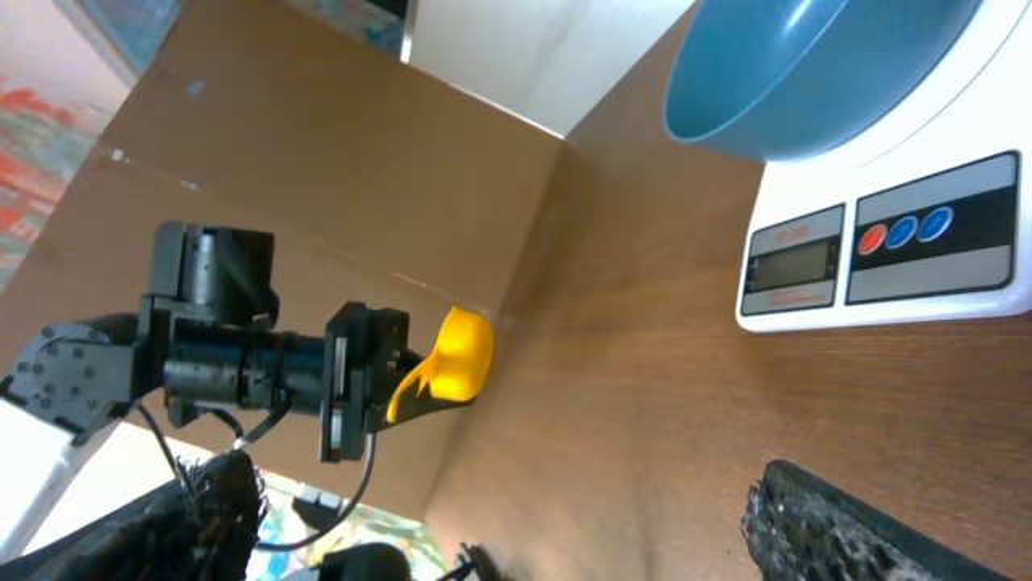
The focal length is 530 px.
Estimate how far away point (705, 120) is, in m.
0.32
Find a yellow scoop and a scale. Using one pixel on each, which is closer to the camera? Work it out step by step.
Yellow scoop: at (453, 370), depth ≈ 34.9 cm
Scale: at (890, 236), depth ≈ 23.6 cm
Comparison: 23.6 < 34.9
Answer: scale
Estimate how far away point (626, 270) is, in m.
0.54
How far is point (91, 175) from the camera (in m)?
0.89
